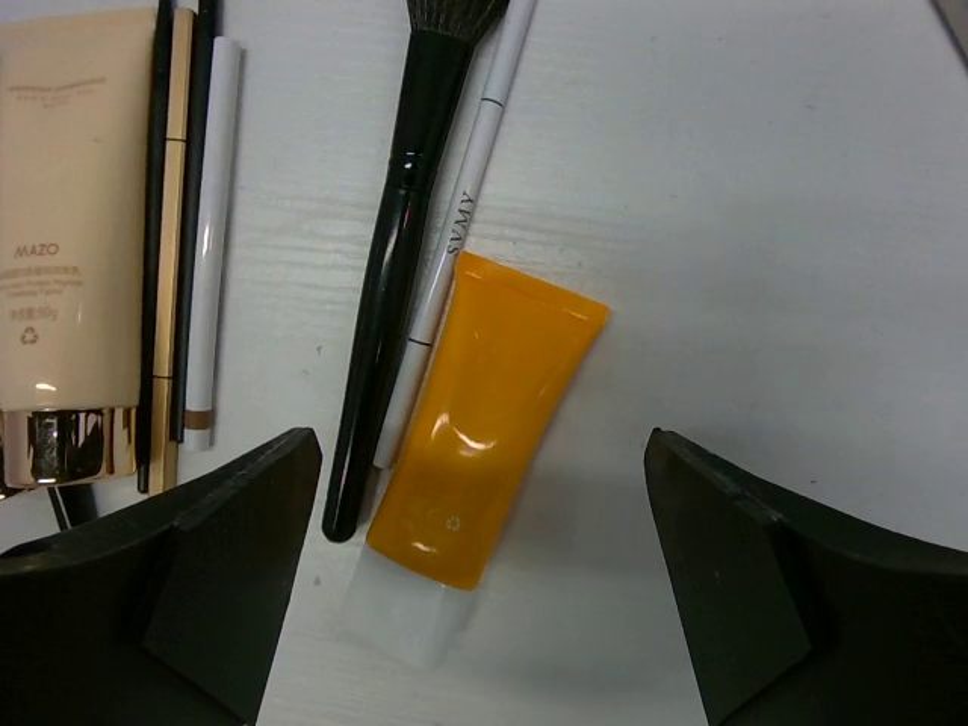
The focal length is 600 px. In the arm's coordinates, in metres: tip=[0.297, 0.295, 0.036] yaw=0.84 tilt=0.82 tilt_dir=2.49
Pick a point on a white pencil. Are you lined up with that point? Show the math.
White pencil: pixel (227, 53)
Where the gripper would land, going straight down: (486, 431)
Error right in the image ≈ -0.080 m
Error up in the image ≈ 0.115 m
Image right, in the arm's axes = (cos(yaw), sin(yaw)) = (cos(0.84), sin(0.84)) = (0.667, 0.745)
Image up, in the arm's axes = (-sin(yaw), cos(yaw)) = (-0.745, 0.667)
Move = error right · image right + error up · image up = -0.080 · (0.667, 0.745) + 0.115 · (-0.745, 0.667) = (-0.139, 0.017) m
New position = tip + move = (0.297, 0.295) + (-0.139, 0.017) = (0.158, 0.312) m
Distance to move = √((-0.139)² + 0.017²) = 0.140 m
Lined up (within 0.02 m)? 0.140 ≥ 0.02, so no
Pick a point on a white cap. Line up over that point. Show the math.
White cap: pixel (412, 616)
Where the gripper would land, going straight down: (486, 431)
Error right in the image ≈ -0.022 m
Error up in the image ≈ -0.053 m
Image right, in the arm's axes = (cos(yaw), sin(yaw)) = (cos(0.84), sin(0.84)) = (0.667, 0.745)
Image up, in the arm's axes = (-sin(yaw), cos(yaw)) = (-0.745, 0.667)
Move = error right · image right + error up · image up = -0.022 · (0.667, 0.745) + (-0.053) · (-0.745, 0.667) = (0.025, -0.052) m
New position = tip + move = (0.297, 0.295) + (0.025, -0.052) = (0.322, 0.243) m
Distance to move = √(0.025² + (-0.052)²) = 0.058 m
Already lined up (within 0.02 m)? 0.058 ≥ 0.02, so no
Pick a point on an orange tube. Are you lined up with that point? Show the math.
Orange tube: pixel (519, 333)
Where the gripper would land, going straight down: (486, 431)
Error right in the image ≈ 0.009 m
Error up in the image ≈ 0.028 m
Image right, in the arm's axes = (cos(yaw), sin(yaw)) = (cos(0.84), sin(0.84)) = (0.667, 0.745)
Image up, in the arm's axes = (-sin(yaw), cos(yaw)) = (-0.745, 0.667)
Move = error right · image right + error up · image up = 0.009 · (0.667, 0.745) + 0.028 · (-0.745, 0.667) = (-0.015, 0.025) m
New position = tip + move = (0.297, 0.295) + (-0.015, 0.025) = (0.282, 0.320) m
Distance to move = √((-0.015)² + 0.025²) = 0.029 m
Lined up (within 0.02 m)? 0.029 ≥ 0.02, so no
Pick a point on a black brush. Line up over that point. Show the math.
Black brush: pixel (448, 29)
Where the gripper would land, going straight down: (486, 431)
Error right in the image ≈ -0.010 m
Error up in the image ≈ 0.115 m
Image right, in the arm's axes = (cos(yaw), sin(yaw)) = (cos(0.84), sin(0.84)) = (0.667, 0.745)
Image up, in the arm's axes = (-sin(yaw), cos(yaw)) = (-0.745, 0.667)
Move = error right · image right + error up · image up = -0.010 · (0.667, 0.745) + 0.115 · (-0.745, 0.667) = (-0.092, 0.069) m
New position = tip + move = (0.297, 0.295) + (-0.092, 0.069) = (0.205, 0.364) m
Distance to move = √((-0.092)² + 0.069²) = 0.115 m
Already lined up (within 0.02 m)? 0.115 ≥ 0.02, so no
